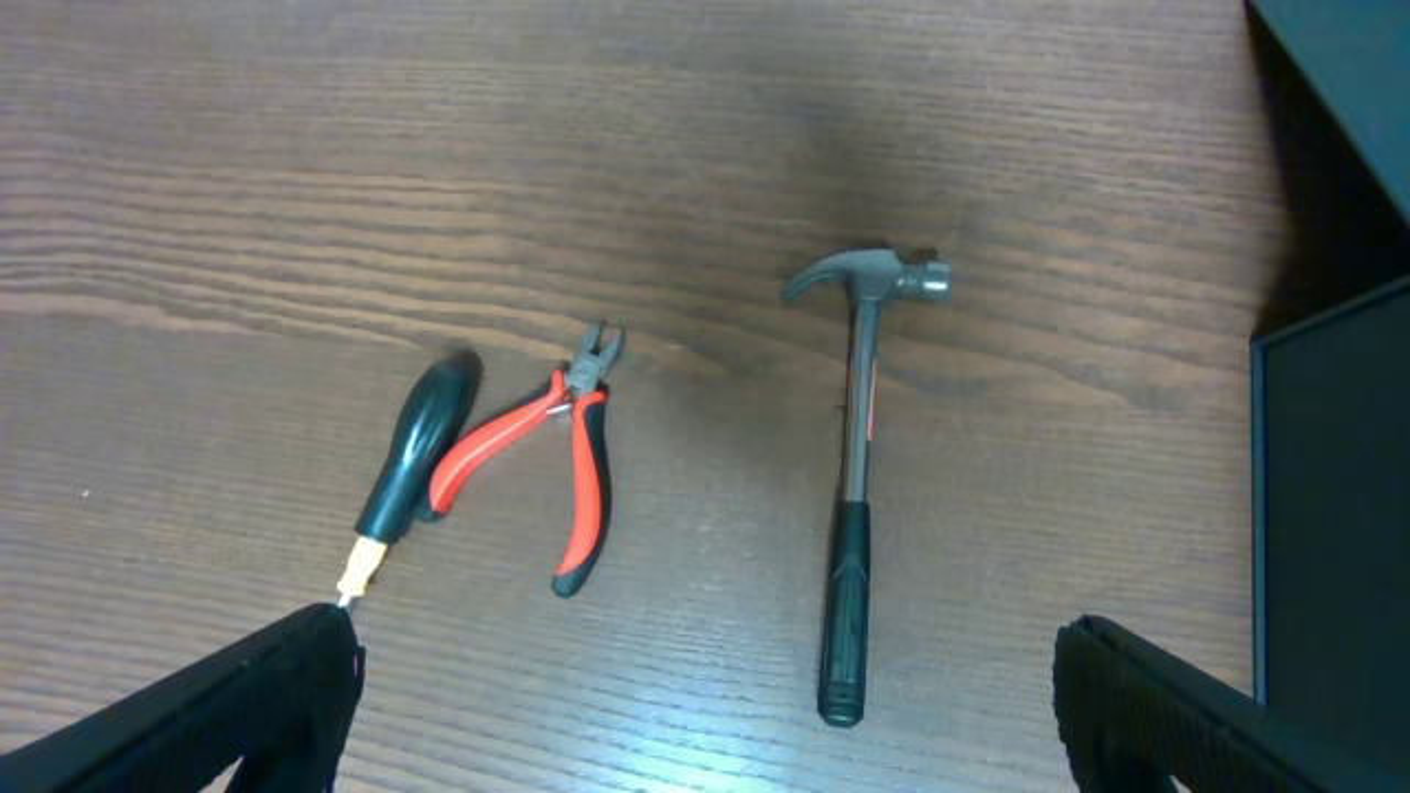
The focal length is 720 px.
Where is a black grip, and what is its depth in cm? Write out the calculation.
Location: (849, 562)
Edge pixels: (840, 726), (850, 503)
Span in the image = √((850 - 840)² + (726 - 503)²) = 223 px
True span ≈ 8.1 cm
Depth = focal length × true span / span in the image = 720 × 8.1 / 223 = 26.2 cm
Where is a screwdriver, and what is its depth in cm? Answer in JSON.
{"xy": [443, 393], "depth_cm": 28.9}
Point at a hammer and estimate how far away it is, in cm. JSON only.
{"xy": [877, 276], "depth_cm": 28.9}
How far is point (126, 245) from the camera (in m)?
0.336
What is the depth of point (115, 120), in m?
0.351
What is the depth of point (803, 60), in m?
0.325
